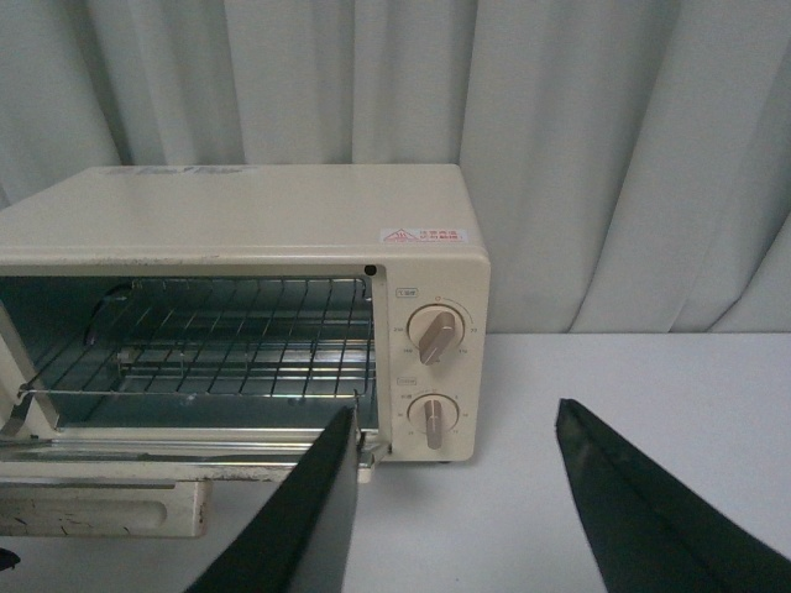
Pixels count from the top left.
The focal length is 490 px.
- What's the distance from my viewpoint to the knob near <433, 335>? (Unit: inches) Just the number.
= 12.1
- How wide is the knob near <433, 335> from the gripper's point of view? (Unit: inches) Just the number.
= 1.4
